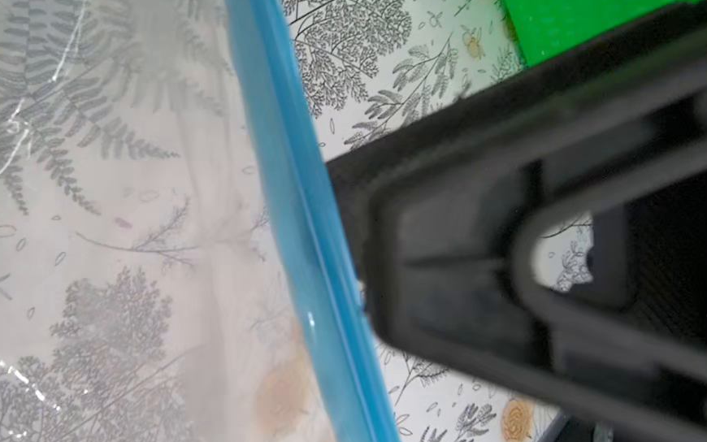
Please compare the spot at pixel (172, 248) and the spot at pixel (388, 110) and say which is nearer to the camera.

The spot at pixel (172, 248).

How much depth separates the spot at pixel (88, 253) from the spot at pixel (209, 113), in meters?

About 0.038 metres.

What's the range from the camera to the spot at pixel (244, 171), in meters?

About 0.250 metres.

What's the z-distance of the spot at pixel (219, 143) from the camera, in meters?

About 0.241 metres.

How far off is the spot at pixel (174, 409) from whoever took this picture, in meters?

About 0.225 metres.

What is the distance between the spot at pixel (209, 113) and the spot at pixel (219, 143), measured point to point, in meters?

About 0.014 metres.

